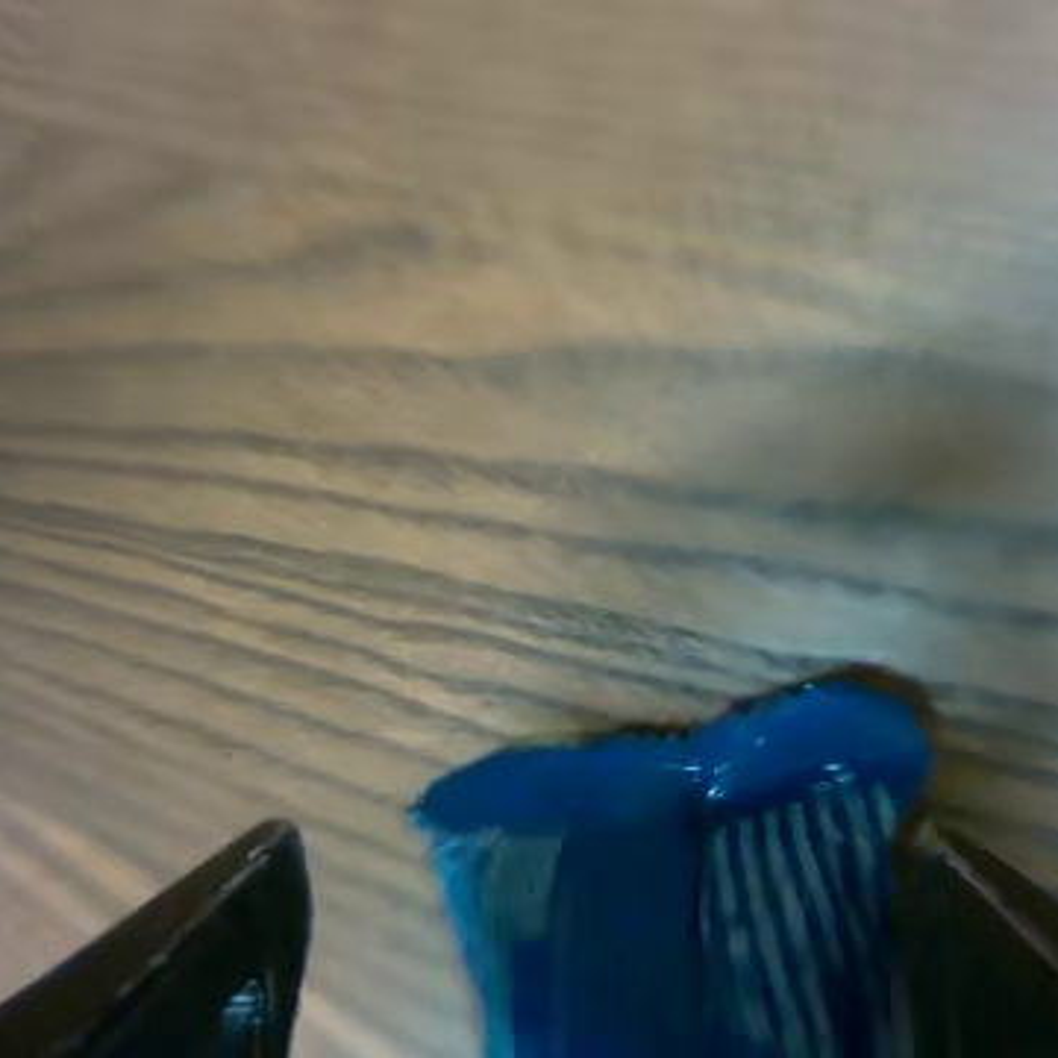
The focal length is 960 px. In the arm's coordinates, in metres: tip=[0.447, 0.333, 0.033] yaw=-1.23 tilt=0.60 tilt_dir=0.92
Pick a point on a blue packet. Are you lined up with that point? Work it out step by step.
Blue packet: pixel (662, 865)
Going straight down, the gripper lands at: (651, 832)
Gap right in the picture ≈ 0.001 m
Gap up in the picture ≈ -0.003 m
Picture right, in the arm's axes = (cos(yaw), sin(yaw)) = (cos(-1.23), sin(-1.23)) = (0.334, -0.942)
Picture up, in the arm's axes = (-sin(yaw), cos(yaw)) = (0.942, 0.334)
Move = gap right · picture right + gap up · picture up = 0.001 · (0.334, -0.942) + (-0.003) · (0.942, 0.334) = (-0.002, -0.002) m
Goal = tip + move = (0.447, 0.333) + (-0.002, -0.002) = (0.445, 0.331) m
Length of the move = √((-0.002)² + (-0.002)²) = 0.003 m
Lined up (within 0.02 m)? 0.003 < 0.02, so yes
